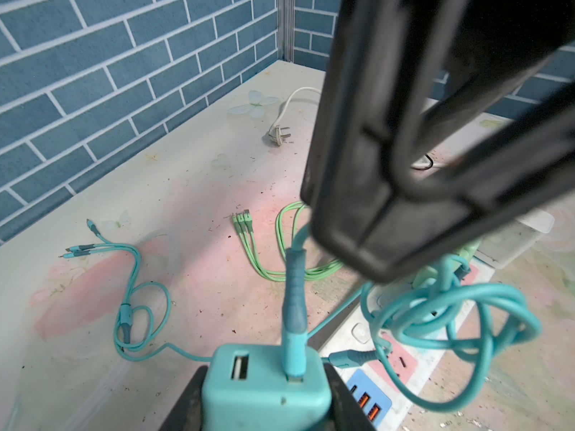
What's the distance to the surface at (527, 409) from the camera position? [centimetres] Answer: 23.0 cm
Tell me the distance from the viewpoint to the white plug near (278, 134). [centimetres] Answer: 45.4 cm
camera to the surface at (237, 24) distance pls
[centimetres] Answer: 57.9 cm
